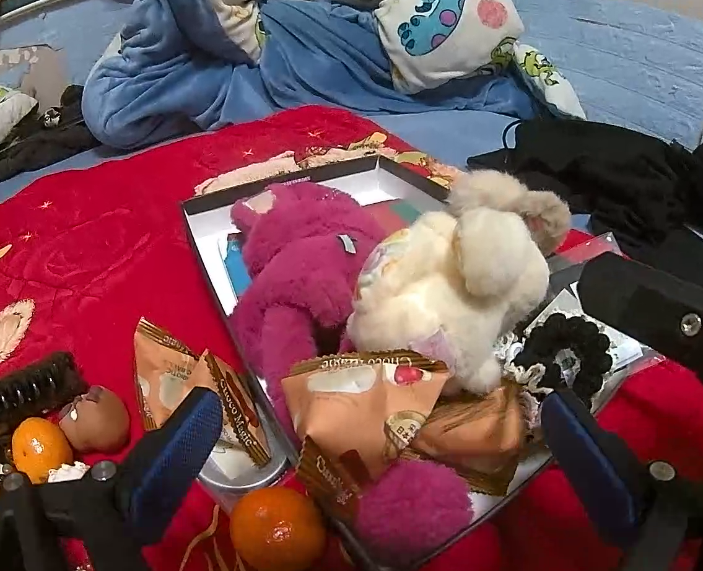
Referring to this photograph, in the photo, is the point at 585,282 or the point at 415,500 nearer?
the point at 585,282

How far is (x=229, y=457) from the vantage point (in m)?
0.162

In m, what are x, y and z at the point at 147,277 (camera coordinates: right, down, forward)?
(-0.173, -0.006, 0.288)

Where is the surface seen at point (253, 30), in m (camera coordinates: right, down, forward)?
(-0.221, -0.541, 0.660)

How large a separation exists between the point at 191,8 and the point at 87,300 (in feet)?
2.020

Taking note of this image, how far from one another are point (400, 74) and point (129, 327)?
0.780 meters

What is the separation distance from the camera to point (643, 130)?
0.637 metres

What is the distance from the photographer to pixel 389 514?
4.36 inches

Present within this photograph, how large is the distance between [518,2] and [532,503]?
47.53 inches

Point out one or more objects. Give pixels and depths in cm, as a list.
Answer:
- pink plush bear [306,256]: 18.5 cm
- orange [275,529]: 11.8 cm
- black scrunchie [573,349]: 15.7 cm
- cream plush [461,287]: 12.3 cm
- round tin [238,473]: 15.7 cm
- shallow box [207,219]: 31.1 cm

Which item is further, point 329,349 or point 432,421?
point 329,349

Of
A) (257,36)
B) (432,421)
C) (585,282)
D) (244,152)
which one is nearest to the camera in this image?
(585,282)

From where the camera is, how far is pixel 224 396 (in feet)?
0.506

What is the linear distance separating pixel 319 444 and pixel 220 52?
0.818 metres

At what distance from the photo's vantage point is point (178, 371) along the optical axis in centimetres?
17.7

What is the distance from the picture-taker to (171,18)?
1.800 ft

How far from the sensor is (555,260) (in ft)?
0.639

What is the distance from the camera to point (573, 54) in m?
0.725
